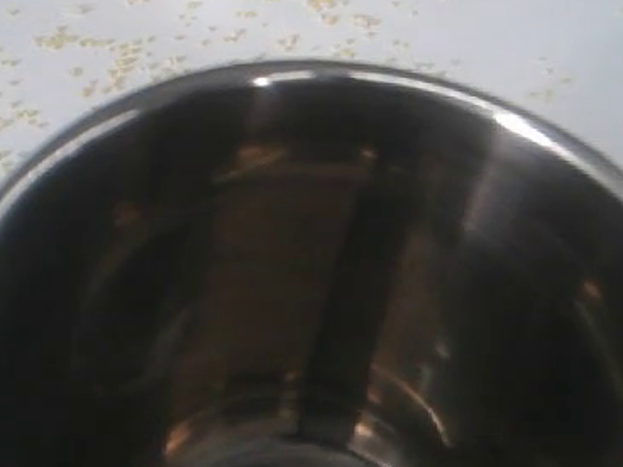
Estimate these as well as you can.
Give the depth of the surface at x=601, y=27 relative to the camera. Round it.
It's 21 centimetres away.
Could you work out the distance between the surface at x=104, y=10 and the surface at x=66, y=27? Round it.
approx 1 centimetre
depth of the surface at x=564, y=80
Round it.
It's roughly 20 centimetres from the lens.
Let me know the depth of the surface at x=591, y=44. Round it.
21 centimetres, roughly.
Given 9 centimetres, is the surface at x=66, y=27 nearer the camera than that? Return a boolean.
False
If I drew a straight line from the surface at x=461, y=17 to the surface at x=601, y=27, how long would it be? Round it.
I'd say 4 centimetres.
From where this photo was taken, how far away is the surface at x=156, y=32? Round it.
About 20 centimetres from the camera.
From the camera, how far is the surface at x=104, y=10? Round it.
It's about 20 centimetres away.
